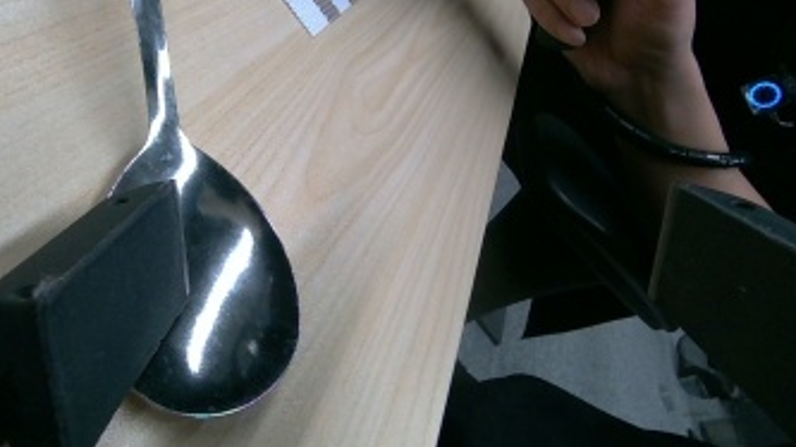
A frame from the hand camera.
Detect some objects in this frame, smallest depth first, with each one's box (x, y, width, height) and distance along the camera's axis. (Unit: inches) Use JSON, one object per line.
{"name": "black bracelet", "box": [605, 103, 146, 67], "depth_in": 12.4}
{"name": "black office chair", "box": [473, 43, 201, 294], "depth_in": 13.6}

